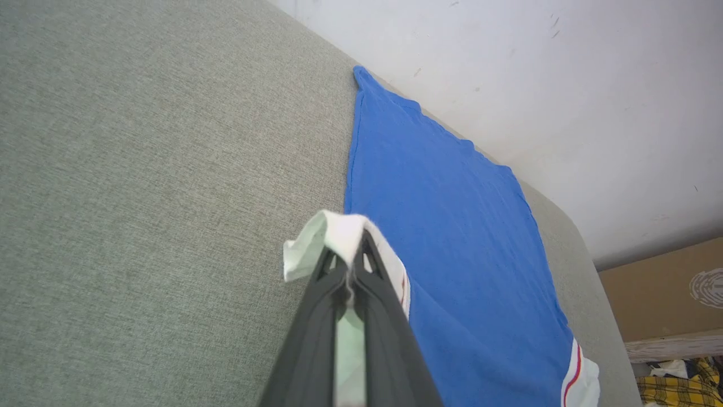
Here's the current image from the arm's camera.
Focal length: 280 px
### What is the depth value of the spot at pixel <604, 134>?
Around 24.6in.

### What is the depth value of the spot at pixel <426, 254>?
Around 11.1in.

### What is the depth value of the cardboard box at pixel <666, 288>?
Around 36.3in.

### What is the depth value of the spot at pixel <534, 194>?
Around 22.2in.

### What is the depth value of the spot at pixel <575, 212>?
Around 33.5in.

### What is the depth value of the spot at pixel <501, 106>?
Around 24.0in.

